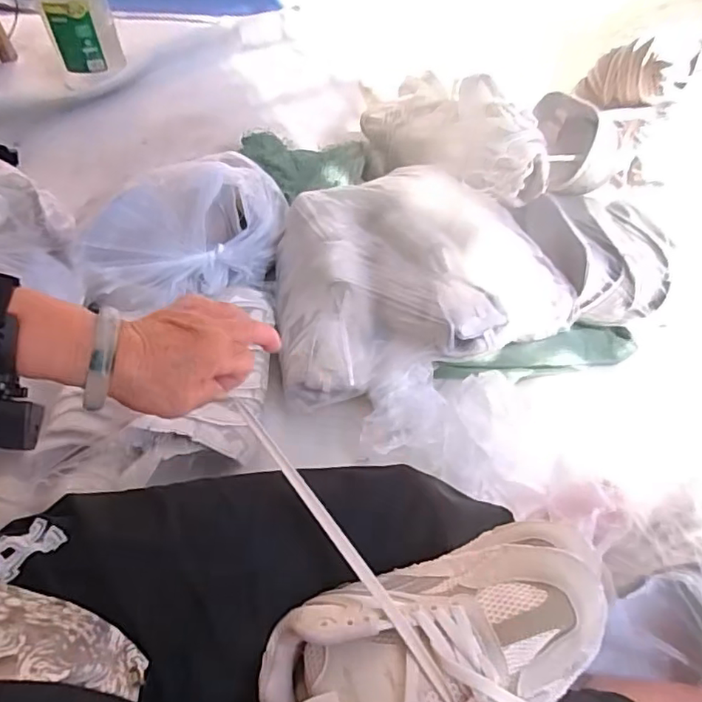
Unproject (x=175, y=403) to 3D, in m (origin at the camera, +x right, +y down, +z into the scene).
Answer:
(-0.112, 0.034, 0.363)

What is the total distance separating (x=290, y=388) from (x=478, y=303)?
1.003ft

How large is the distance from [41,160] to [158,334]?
1265 millimetres

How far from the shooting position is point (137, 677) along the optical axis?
29.4 centimetres

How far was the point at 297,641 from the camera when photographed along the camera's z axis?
36.5cm

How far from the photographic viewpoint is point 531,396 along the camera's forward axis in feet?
3.142

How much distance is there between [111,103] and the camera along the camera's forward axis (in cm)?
152.8

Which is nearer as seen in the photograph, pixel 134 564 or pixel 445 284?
pixel 134 564

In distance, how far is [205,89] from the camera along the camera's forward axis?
155.3 cm

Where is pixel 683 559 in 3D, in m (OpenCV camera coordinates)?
(0.368, 0.231, 0.637)

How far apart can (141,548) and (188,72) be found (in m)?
1.571

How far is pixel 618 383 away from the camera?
1.011 m

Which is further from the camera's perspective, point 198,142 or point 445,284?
point 198,142

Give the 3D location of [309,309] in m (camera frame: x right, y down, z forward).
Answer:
(-0.064, -0.063, 0.880)

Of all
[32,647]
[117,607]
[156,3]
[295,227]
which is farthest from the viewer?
[156,3]

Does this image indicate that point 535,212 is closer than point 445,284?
No

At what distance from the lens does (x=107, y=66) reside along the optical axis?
153.5 centimetres

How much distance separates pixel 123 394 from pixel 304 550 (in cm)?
15.4

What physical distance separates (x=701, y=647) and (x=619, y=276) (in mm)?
538

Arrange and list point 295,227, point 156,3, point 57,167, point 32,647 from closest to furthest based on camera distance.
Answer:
point 32,647
point 295,227
point 57,167
point 156,3

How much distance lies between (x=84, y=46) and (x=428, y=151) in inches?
38.59

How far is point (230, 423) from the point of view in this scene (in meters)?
0.750

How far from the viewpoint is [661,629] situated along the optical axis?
0.653 m
